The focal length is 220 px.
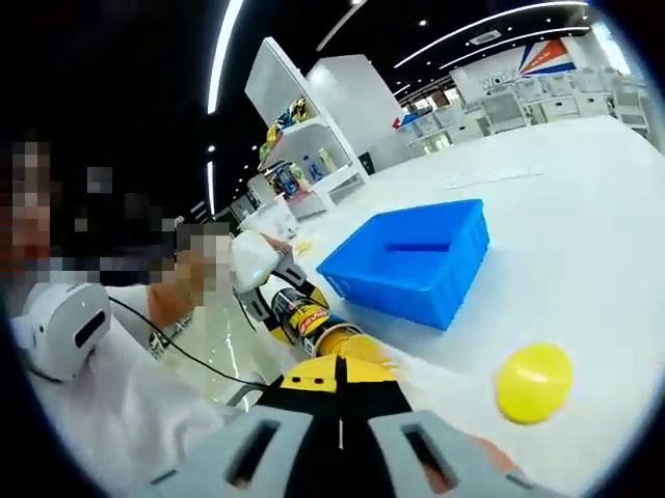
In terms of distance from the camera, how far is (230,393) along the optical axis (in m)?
0.420

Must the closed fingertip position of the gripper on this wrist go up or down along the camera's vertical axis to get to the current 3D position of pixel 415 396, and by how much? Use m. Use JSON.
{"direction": "down", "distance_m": 0.083}

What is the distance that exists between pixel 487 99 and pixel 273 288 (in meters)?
2.389

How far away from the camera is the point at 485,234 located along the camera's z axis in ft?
0.841

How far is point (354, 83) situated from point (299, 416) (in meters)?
3.431

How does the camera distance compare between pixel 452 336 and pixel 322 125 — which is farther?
pixel 322 125

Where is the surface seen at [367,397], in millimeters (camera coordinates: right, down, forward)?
(9, 57, 69)

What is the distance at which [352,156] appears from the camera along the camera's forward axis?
129.0 centimetres

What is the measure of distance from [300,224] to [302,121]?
65.9 cm

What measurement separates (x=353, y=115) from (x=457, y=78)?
15.349ft

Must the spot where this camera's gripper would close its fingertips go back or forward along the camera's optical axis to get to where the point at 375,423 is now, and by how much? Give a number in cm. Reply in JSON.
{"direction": "back", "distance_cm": 7.6}

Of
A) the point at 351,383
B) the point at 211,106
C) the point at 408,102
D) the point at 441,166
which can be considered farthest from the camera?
the point at 408,102

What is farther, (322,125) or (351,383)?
(322,125)

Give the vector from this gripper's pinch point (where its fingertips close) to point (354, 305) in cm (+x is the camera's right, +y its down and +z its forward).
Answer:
(0.6, 3.5, 22.1)

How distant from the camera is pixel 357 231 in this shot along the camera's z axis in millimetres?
401

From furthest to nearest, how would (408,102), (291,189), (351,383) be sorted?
(408,102) > (291,189) > (351,383)

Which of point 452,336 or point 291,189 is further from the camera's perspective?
point 291,189

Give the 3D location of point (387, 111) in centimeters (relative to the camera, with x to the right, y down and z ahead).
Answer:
(62.9, -204.4, 272.0)

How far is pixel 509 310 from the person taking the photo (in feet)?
0.571

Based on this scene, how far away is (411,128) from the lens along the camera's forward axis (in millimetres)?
2342

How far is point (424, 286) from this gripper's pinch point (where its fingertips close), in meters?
0.084

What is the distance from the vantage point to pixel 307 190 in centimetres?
118.9

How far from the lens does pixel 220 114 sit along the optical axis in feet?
8.680

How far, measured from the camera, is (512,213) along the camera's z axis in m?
0.289

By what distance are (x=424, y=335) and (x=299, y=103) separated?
143.1cm

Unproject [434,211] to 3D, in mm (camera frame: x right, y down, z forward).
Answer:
(137, -59, 309)

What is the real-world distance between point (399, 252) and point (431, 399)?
0.911 ft
